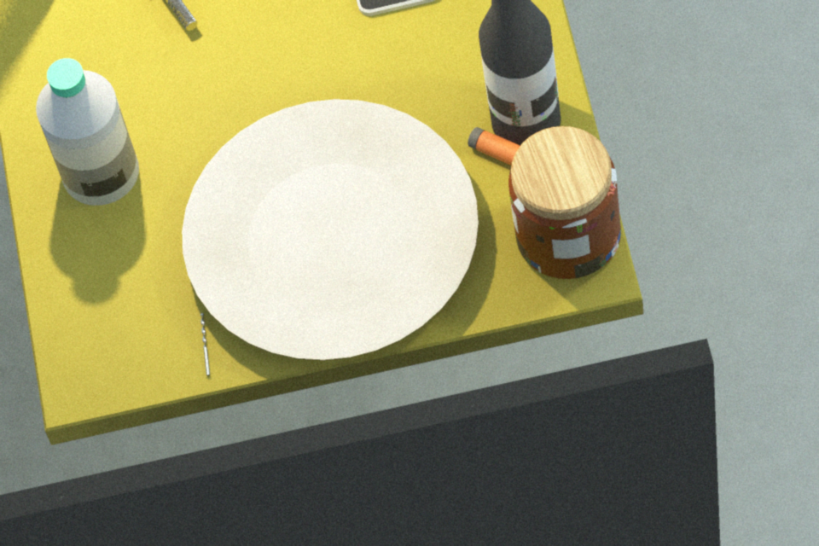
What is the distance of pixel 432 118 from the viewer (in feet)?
9.038

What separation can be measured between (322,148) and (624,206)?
73.7 centimetres

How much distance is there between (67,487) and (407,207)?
21.47 inches

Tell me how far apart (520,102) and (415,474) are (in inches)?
17.79

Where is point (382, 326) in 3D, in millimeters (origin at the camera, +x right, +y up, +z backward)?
(-22, -44, -2645)

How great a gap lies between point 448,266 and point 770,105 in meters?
0.884

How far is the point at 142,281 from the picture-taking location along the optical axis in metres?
2.706

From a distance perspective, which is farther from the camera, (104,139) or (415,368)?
(415,368)

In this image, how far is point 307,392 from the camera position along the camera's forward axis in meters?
3.343

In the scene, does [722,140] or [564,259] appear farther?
[722,140]

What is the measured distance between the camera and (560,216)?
2.574 meters

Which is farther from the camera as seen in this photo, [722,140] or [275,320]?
[722,140]

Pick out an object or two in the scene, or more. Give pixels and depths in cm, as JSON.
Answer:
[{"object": "bottle", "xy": [86, 134], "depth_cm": 264.9}, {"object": "bolt", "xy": [182, 14], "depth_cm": 280.8}]

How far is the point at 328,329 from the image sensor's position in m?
2.654

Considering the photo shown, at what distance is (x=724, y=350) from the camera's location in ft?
10.886

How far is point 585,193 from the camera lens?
101.31 inches

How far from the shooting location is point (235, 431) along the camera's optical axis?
3.330m

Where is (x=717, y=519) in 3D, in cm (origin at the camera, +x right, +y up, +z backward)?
(24.1, -19.3, -249.9)
